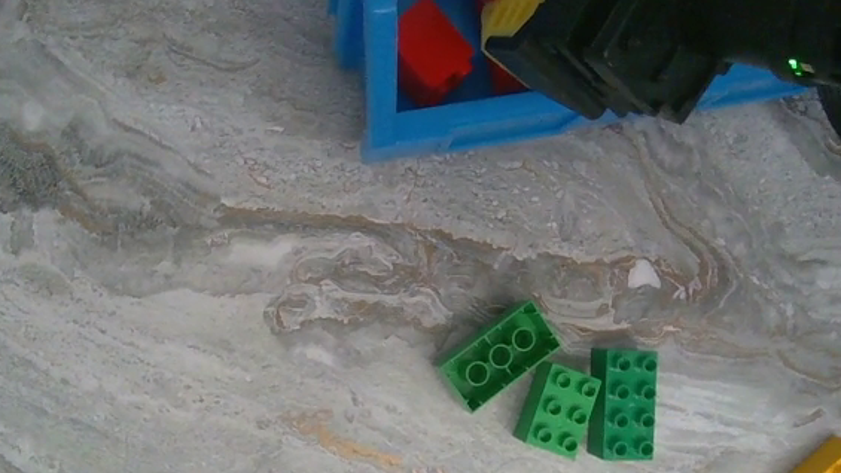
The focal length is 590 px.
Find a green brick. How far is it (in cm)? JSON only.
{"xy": [509, 347], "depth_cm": 32.1}
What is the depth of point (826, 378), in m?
0.375
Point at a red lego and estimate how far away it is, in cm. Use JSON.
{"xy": [436, 55], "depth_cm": 29.8}
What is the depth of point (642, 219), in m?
0.354
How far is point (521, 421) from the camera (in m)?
0.337
